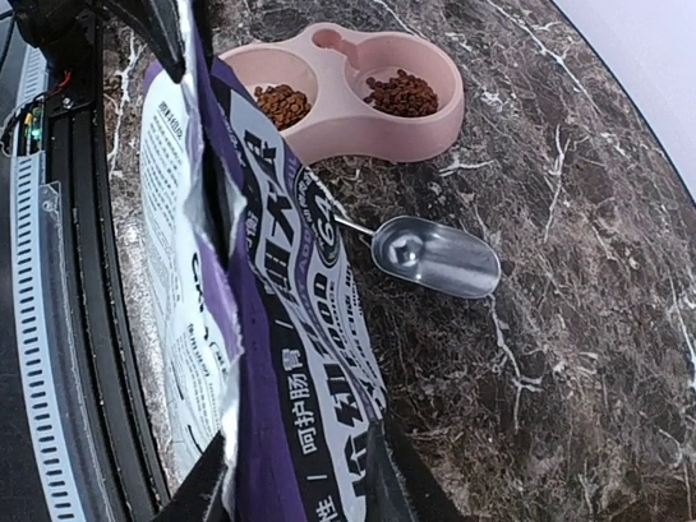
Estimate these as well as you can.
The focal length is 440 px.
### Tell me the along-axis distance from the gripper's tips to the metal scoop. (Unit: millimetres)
Roughly 245 mm.

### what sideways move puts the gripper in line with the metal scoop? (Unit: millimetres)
Probably 108 mm to the right.

